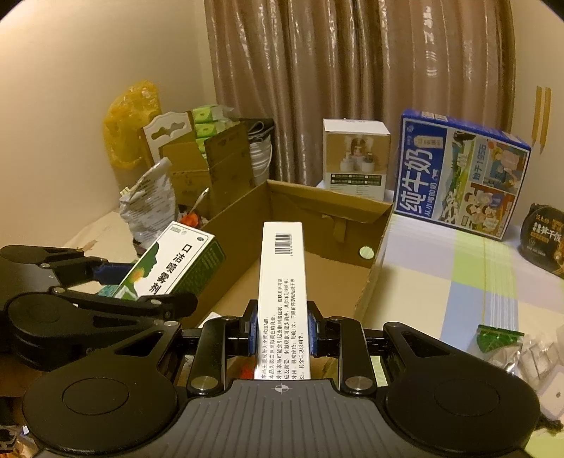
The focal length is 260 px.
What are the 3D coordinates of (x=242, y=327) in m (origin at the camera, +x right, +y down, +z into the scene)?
(-0.016, 0.034, 0.101)

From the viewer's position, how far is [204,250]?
0.633 feet

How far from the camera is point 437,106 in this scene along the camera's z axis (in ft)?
3.366

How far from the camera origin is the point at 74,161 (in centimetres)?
101.5

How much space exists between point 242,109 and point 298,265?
1.771 meters

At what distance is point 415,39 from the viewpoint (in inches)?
35.04

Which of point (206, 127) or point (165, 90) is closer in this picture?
point (206, 127)

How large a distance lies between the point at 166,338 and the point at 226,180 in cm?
114.0

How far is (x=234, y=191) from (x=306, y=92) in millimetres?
712

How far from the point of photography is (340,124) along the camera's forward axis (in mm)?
487

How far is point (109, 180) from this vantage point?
1249 mm

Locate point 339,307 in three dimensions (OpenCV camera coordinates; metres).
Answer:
(0.083, 0.092, 0.364)

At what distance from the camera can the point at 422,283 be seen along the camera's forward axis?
0.382 m

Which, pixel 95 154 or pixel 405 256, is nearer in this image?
pixel 405 256

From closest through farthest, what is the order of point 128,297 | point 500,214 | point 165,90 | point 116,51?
point 128,297
point 500,214
point 116,51
point 165,90

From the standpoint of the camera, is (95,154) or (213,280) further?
(95,154)

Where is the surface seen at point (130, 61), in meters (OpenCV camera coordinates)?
(-0.872, -1.048, 1.062)

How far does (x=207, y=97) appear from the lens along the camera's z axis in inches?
64.19

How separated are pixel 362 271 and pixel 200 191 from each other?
0.857m

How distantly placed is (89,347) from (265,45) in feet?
5.429

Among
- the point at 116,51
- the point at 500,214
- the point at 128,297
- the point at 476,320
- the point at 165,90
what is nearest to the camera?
the point at 128,297

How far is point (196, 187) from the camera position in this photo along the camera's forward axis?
1.073 meters

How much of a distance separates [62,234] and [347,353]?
1571 mm
